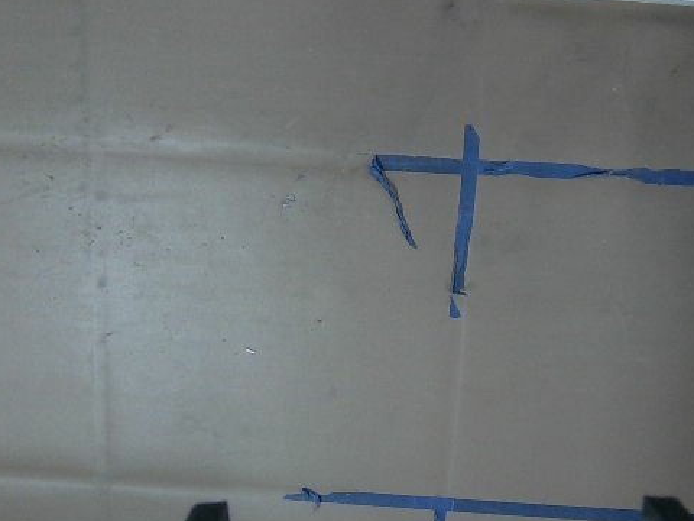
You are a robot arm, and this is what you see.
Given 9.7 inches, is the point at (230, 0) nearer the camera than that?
no
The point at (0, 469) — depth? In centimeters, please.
50.1 centimeters
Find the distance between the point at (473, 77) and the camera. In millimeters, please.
426 millimeters
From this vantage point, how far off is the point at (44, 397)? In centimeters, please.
48.8 centimeters
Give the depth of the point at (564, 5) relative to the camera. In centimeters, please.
41.4 centimeters
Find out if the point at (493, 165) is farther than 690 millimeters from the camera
no
